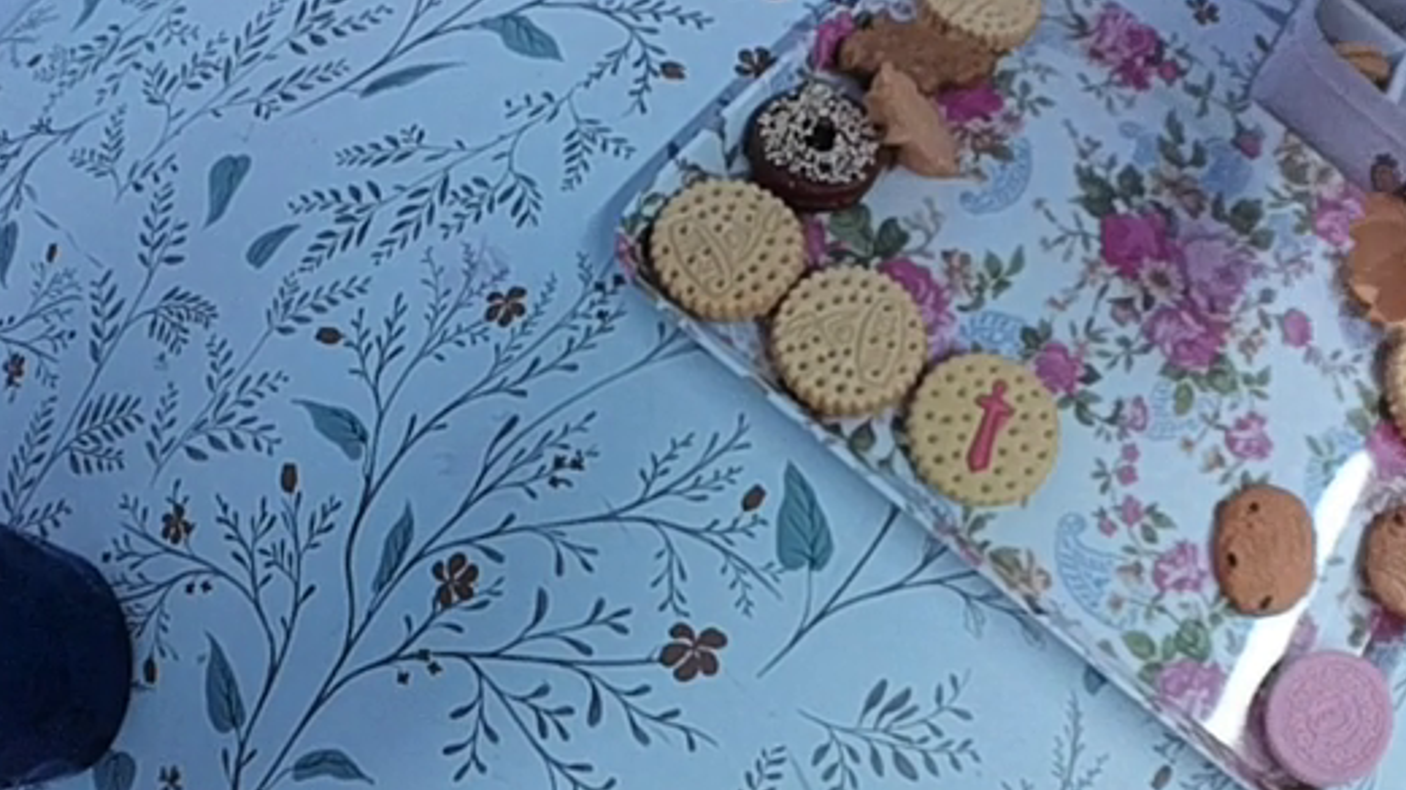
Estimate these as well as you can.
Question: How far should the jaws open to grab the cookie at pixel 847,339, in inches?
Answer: 1.9 in, roughly.

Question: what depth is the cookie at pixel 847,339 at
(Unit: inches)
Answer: It's 10.9 in away.

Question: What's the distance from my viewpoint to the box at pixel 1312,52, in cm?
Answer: That's 27.0 cm.

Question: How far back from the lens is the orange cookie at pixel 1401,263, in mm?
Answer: Approximately 269 mm.

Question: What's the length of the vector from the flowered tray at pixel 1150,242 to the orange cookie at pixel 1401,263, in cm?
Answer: Looks like 9.8 cm.

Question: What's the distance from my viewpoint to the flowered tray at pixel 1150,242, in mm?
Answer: Around 298 mm.

